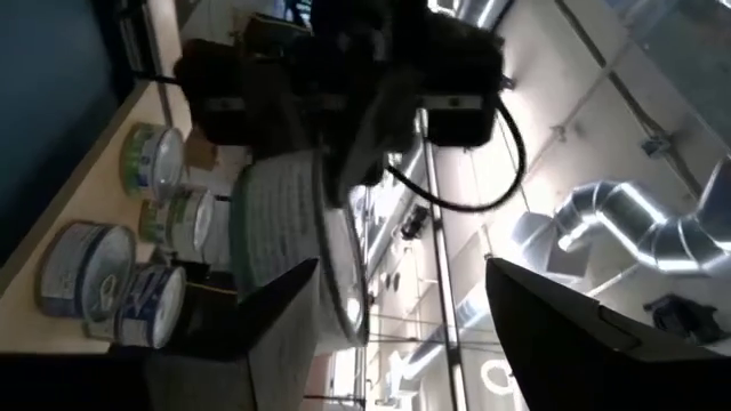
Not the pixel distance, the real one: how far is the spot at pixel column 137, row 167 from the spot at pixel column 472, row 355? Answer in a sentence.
The estimated distance from the spot at pixel column 472, row 355 to the spot at pixel column 137, row 167 is 3341 mm.
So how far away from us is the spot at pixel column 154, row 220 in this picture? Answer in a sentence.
The range from the camera to the spot at pixel column 154, row 220 is 439 mm.
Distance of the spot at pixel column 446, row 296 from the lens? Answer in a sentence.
The spot at pixel column 446, row 296 appears at a camera distance of 3742 mm.
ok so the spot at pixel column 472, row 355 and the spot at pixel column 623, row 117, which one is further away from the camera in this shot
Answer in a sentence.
Of the spot at pixel column 472, row 355 and the spot at pixel column 623, row 117, the one farther from the camera is the spot at pixel column 472, row 355.
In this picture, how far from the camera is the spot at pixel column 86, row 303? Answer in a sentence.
In this image, the depth of the spot at pixel column 86, row 303 is roughly 289 mm.
